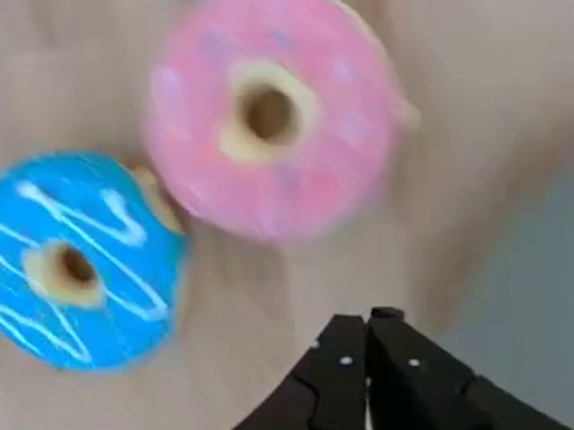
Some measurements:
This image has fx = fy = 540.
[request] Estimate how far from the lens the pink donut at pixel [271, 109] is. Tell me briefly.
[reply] Around 6.9 inches.
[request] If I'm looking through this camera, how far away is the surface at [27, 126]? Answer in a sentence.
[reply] It's about 8.4 inches away.
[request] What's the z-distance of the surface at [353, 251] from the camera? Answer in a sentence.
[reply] It's 8.0 inches away.
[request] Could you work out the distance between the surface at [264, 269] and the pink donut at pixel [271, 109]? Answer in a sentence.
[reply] It comes to 2.7 inches.
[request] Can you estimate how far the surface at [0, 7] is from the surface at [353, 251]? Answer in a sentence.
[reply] My estimate is 6.3 inches.
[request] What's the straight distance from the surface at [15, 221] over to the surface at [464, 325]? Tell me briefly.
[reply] Roughly 6.5 inches.
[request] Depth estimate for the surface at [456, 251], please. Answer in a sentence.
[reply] I'd say 7.8 inches.
